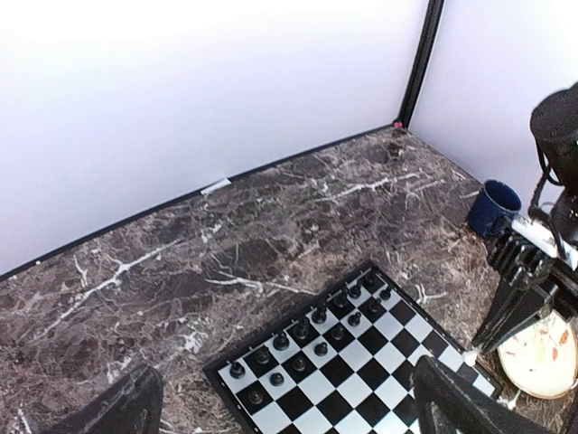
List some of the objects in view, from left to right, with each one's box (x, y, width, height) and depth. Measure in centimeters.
black and white chessboard: [205, 263, 296, 171], 33.5 cm
black chess piece: [229, 362, 17, 17], 31.7 cm
black chess piece: [248, 391, 16, 14], 29.9 cm
black chess piece: [255, 346, 15, 18], 33.1 cm
black chess piece: [270, 373, 14, 14], 31.5 cm
black chess piece: [273, 331, 17, 20], 34.5 cm
black chess piece: [292, 356, 14, 16], 32.8 cm
black chess piece: [294, 316, 17, 25], 35.6 cm
black chess piece: [312, 302, 15, 22], 37.3 cm
black chess piece: [314, 342, 14, 14], 33.8 cm
black chess piece: [331, 324, 14, 17], 35.9 cm
black chess piece: [332, 291, 16, 17], 39.1 cm
black chess piece: [348, 312, 13, 14], 36.8 cm
black chess piece: [349, 282, 12, 16], 39.8 cm
black chess piece: [363, 270, 13, 18], 41.7 cm
black chess piece: [368, 298, 13, 16], 38.6 cm

